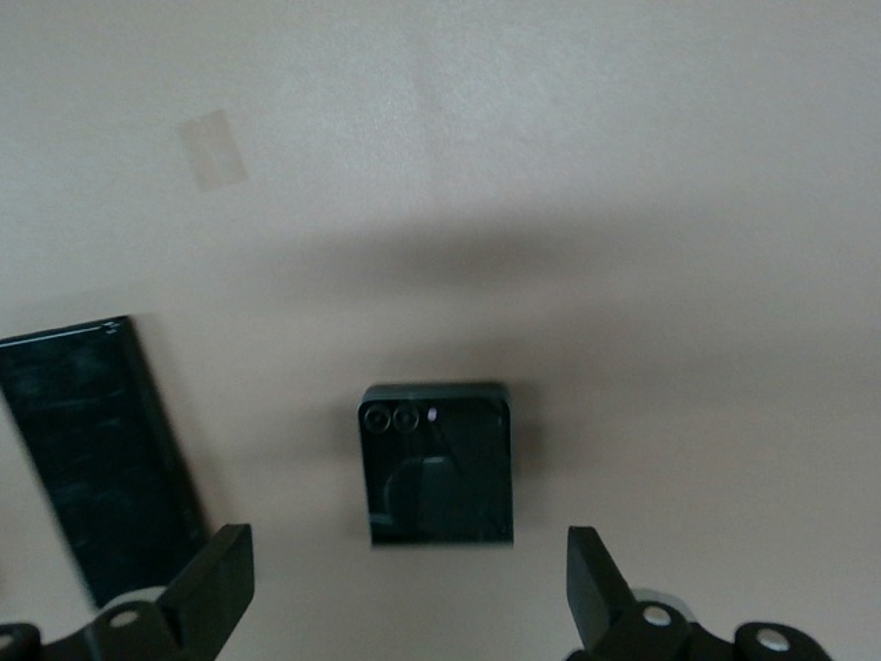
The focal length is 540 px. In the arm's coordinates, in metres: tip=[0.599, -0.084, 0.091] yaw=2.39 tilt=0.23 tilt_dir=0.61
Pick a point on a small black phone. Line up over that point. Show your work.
Small black phone: at (435, 439)
Spot straight below the gripper: (429, 424)
Gap right in the picture: about 0.003 m
Gap up in the picture: about -0.007 m
Picture right, in the arm's axes = (cos(yaw), sin(yaw)) = (cos(2.39), sin(2.39)) = (-0.731, 0.683)
Picture up, in the arm's axes = (-sin(yaw), cos(yaw)) = (-0.683, -0.731)
Move = gap right * picture right + gap up * picture up = 0.003 * (-0.731, 0.683) + (-0.007) * (-0.683, -0.731) = (0.003, 0.007) m
Goal = tip + move = (0.599, -0.084) + (0.003, 0.007) = (0.602, -0.077) m
Length of the move = sqrt(0.003^2 + 0.007^2) = 0.008 m
Lined up to begin with (within 0.02 m)? 0.008 < 0.02, so yes
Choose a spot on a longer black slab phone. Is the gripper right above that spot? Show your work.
Longer black slab phone: at (77, 386)
Spot straight below the gripper: (429, 424)
Gap right in the picture: about -0.170 m
Gap up in the picture: about 0.012 m
Picture right, in the arm's axes = (cos(yaw), sin(yaw)) = (cos(2.39), sin(2.39)) = (-0.731, 0.683)
Picture up, in the arm's axes = (-sin(yaw), cos(yaw)) = (-0.683, -0.731)
Move = gap right * picture right + gap up * picture up = -0.170 * (-0.731, 0.683) + 0.012 * (-0.683, -0.731) = (0.116, -0.125) m
Goal = tip + move = (0.599, -0.084) + (0.116, -0.125) = (0.715, -0.209) m
Length of the move = sqrt(0.116^2 + (-0.125)^2) = 0.171 m
Lined up (within 0.02 m)? 0.171 >= 0.02, so no
